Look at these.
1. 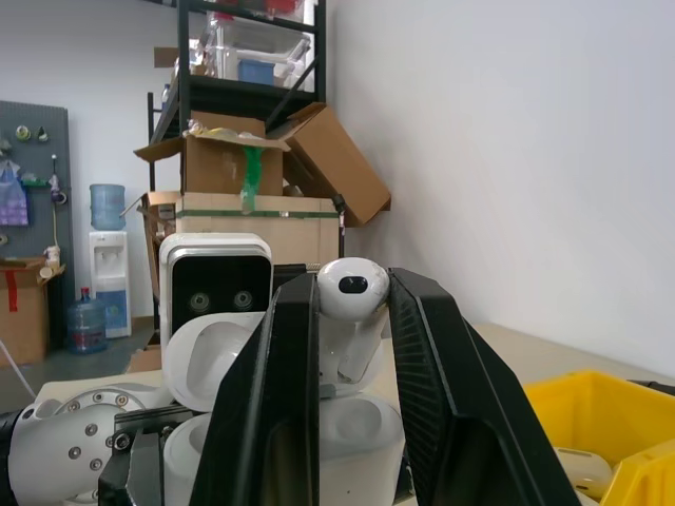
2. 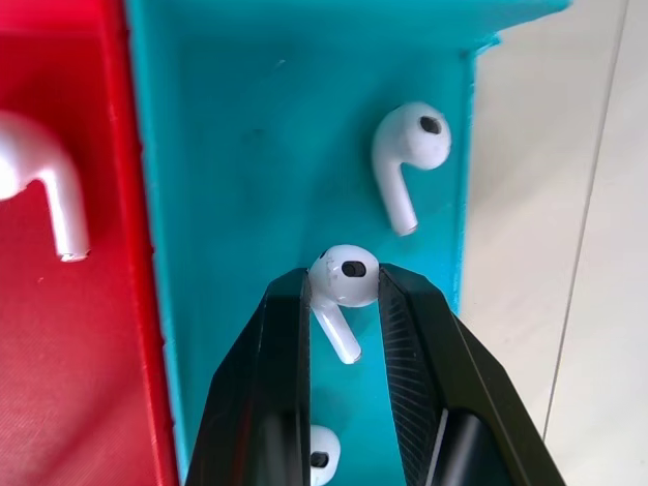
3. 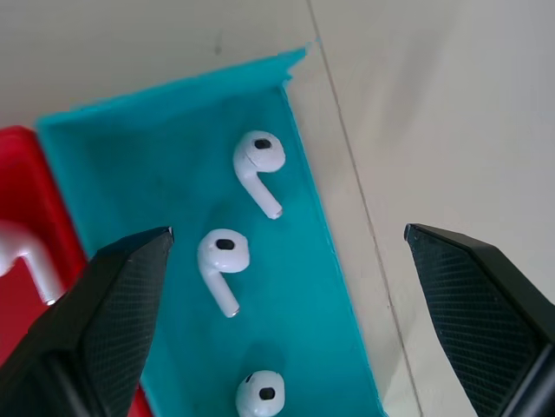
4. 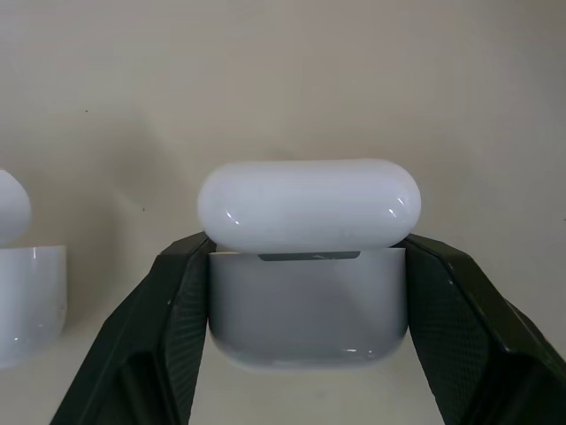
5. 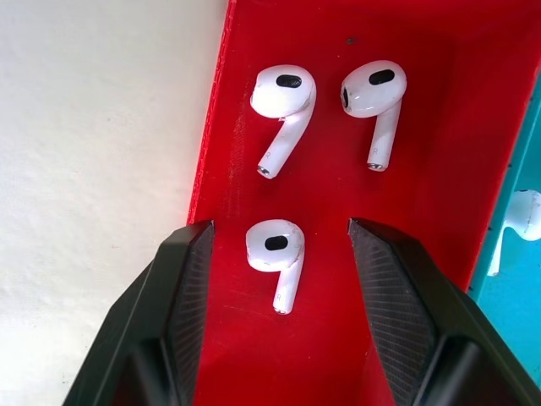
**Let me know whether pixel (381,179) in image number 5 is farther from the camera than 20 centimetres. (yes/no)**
no

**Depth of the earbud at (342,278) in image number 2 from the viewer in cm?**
roughly 9.8 centimetres

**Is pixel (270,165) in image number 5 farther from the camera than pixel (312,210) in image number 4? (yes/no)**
yes

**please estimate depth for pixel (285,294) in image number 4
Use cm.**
roughly 8.2 centimetres

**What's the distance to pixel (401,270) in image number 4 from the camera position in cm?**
roughly 8.6 centimetres

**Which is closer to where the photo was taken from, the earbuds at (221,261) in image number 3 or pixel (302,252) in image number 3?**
the earbuds at (221,261) in image number 3

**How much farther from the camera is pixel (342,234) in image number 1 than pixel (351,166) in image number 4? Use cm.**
100.2 centimetres

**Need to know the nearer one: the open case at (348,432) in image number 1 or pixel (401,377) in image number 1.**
pixel (401,377) in image number 1

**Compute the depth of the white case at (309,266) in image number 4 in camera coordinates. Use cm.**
roughly 8.1 centimetres

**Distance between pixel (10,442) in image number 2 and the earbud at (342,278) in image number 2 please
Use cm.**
roughly 12.4 centimetres

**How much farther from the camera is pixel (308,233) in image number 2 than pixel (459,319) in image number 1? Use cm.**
5.1 centimetres

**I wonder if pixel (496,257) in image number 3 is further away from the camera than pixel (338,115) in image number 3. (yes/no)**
no

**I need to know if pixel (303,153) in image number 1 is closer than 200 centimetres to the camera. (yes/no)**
yes

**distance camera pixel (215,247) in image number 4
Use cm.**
roughly 9.0 centimetres

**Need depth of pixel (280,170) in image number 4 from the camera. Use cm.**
roughly 7.5 centimetres

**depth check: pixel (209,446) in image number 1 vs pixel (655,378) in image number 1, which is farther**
pixel (655,378) in image number 1

